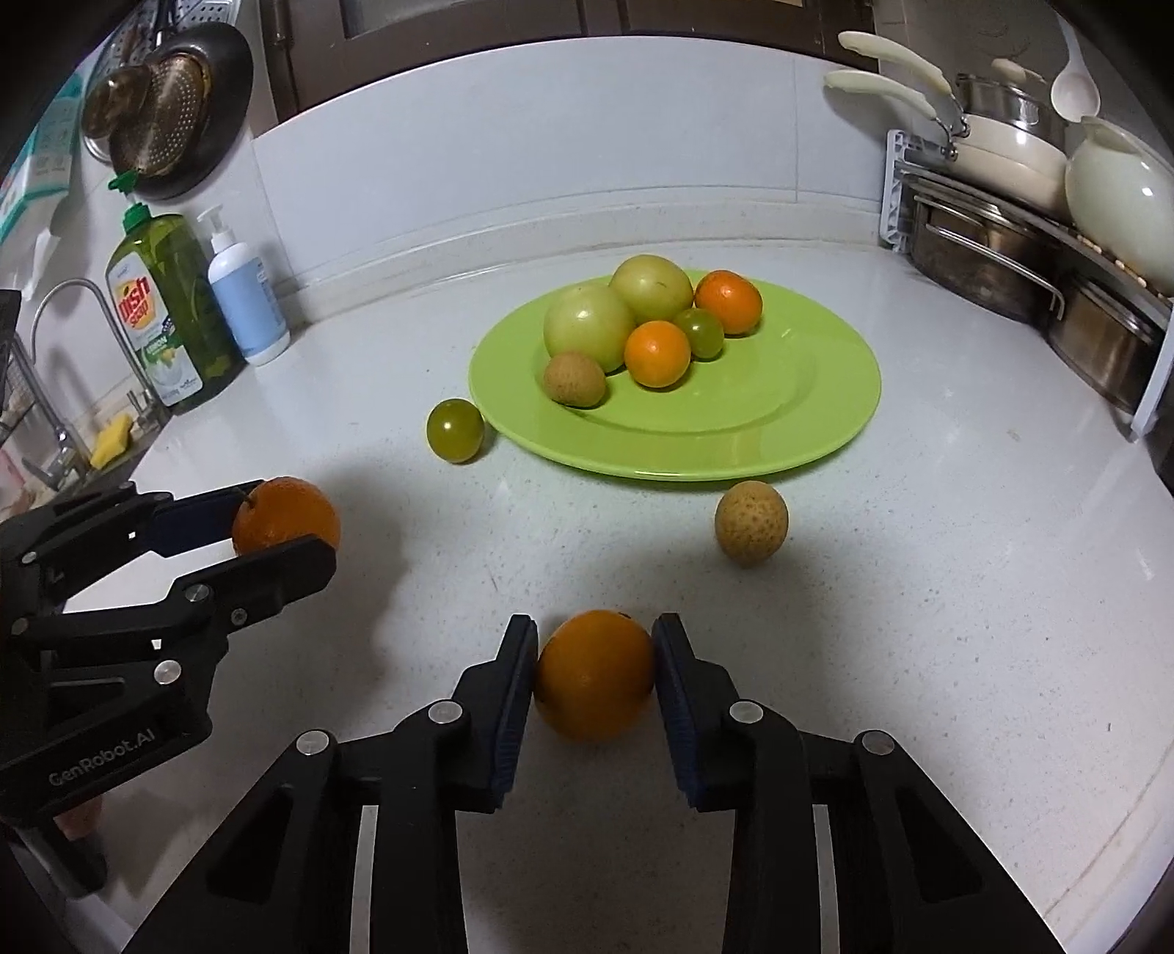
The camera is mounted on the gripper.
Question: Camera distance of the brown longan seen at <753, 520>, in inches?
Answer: 5.4 in

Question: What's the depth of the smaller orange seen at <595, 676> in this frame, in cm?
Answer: 9.8 cm

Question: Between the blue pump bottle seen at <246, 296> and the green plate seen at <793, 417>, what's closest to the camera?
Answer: the green plate

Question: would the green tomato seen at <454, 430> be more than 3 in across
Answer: no

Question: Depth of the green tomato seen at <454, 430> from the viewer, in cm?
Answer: 18.8 cm

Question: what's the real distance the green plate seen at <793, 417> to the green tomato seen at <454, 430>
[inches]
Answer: 5.8 in

